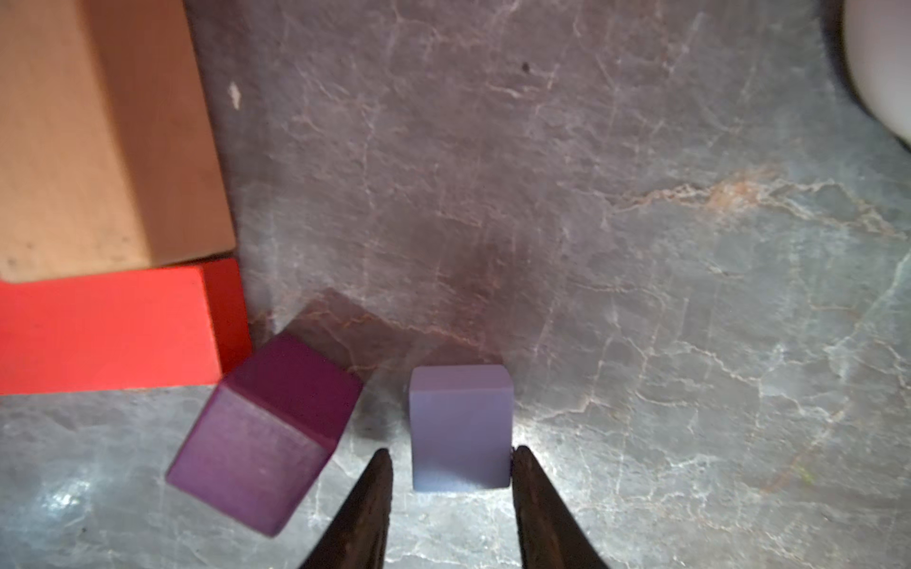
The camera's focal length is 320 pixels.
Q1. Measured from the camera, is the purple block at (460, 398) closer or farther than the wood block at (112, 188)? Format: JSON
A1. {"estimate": "farther"}

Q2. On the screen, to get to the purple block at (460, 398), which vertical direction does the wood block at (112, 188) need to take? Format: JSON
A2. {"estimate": "down"}

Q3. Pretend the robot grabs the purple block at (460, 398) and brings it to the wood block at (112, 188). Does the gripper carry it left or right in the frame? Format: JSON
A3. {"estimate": "left"}

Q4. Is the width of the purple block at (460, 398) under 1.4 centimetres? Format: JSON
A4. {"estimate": false}

